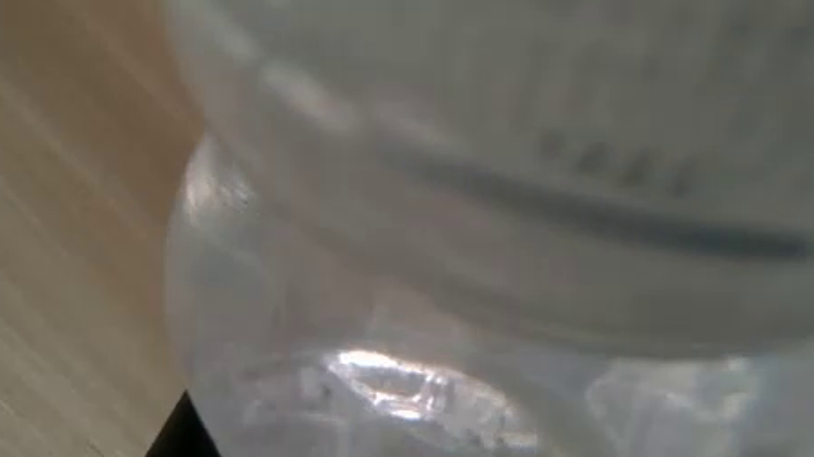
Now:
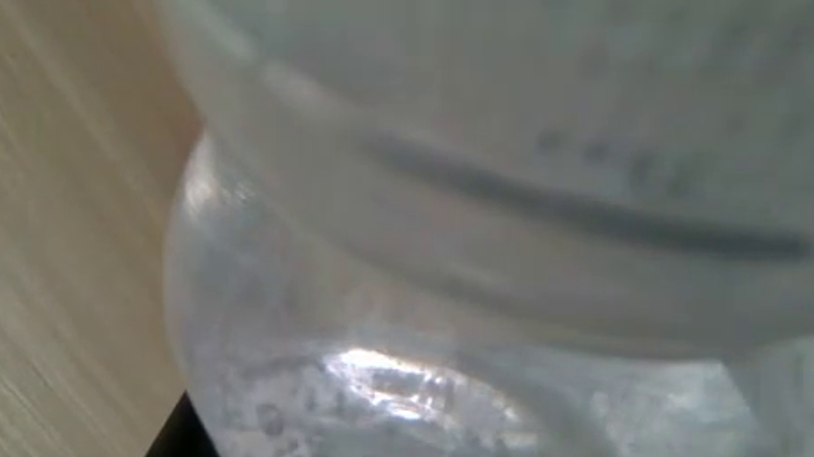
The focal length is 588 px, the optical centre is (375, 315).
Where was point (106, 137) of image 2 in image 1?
[135, 218]
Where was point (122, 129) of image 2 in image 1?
[149, 208]
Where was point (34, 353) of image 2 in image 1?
[95, 435]
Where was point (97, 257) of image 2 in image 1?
[141, 333]
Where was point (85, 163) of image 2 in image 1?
[118, 248]
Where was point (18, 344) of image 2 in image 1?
[79, 429]
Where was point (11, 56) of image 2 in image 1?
[39, 164]
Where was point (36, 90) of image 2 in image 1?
[65, 189]
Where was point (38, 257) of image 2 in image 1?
[86, 344]
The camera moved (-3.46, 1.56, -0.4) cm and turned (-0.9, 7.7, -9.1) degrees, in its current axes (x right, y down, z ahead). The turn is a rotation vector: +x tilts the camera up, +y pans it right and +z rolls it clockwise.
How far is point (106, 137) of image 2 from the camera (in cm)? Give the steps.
Match in image 1: (135, 218)
Lens distortion: small
Corrected for the turn = (135, 218) rotated by (0.9, -7.7, 9.1) degrees = (57, 156)
Parallax in x = 57 - 106 = -49 px
Pixels from centre = 57 - 375 = -318 px
Depth = (focal length × move right - pixels from centre × move ahead) / parallax = (588 × (-3.46) - (-318) × (-0.4)) / (-49) = (-2034.48 - 127.2) / (-49) = -2161.68 / (-49) = 44.1 cm
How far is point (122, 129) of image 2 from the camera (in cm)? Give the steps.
Match in image 1: (149, 208)
Lens distortion: small
Corrected for the turn = (149, 208) rotated by (0.9, -7.7, 9.1) degrees = (75, 148)
Parallax in x = 75 - 122 = -47 px
Pixels from centre = 75 - 375 = -300 px
Depth = (focal length × move right - pixels from centre × move ahead) / parallax = (588 × (-3.46) - (-300) × (-0.4)) / (-47) = (-2034.48 - 120) / (-47) = -2154.48 / (-47) = 45.8 cm
